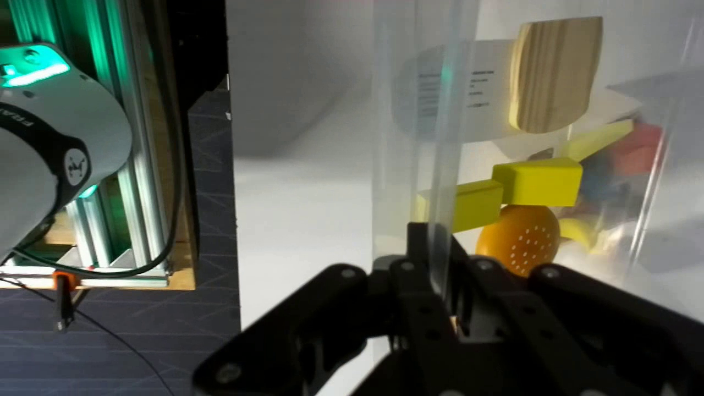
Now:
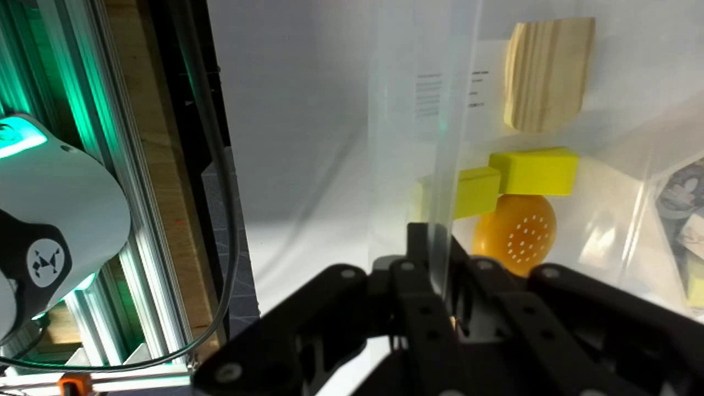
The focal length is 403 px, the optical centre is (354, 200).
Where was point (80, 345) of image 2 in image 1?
[73, 246]
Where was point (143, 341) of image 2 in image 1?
[129, 247]
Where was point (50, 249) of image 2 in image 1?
[79, 157]
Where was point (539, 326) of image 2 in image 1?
on the gripper
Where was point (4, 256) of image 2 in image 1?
[49, 157]
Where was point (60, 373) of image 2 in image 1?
[54, 267]
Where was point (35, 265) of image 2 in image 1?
[69, 167]
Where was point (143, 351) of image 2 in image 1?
[129, 255]
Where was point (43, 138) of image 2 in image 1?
[66, 67]
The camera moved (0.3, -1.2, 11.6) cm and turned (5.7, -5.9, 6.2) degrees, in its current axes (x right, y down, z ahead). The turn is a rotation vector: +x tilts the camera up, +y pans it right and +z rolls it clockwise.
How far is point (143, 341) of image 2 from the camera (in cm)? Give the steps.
In image 1: (129, 247)
Lens distortion: small
With the camera's turn undone = (129, 247) rotated by (-5.7, 5.9, -6.2) degrees = (185, 306)
Shift in x = 185 - 143 = 42 px
Pixels from centre = 185 - 354 = -169 px
Depth = (focal length × move right - pixels from centre × move ahead) / shift = (403 × 0.3 - (-169) × 11.6) / 42 = (120.9 - (-1960.4)) / 42 = 2081.3 / 42 = 49.6 cm
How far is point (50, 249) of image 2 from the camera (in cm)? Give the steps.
In image 1: (79, 157)
Lens distortion: small
With the camera's turn undone = (79, 157) rotated by (-5.7, 5.9, -6.2) degrees = (136, 224)
Shift in x = 136 - 50 = 86 px
Pixels from centre = 136 - 354 = -218 px
Depth = (focal length × move right - pixels from centre × move ahead) / shift = (403 × 0.3 - (-218) × 11.6) / 86 = (120.9 - (-2528.8)) / 86 = 2649.7 / 86 = 30.8 cm
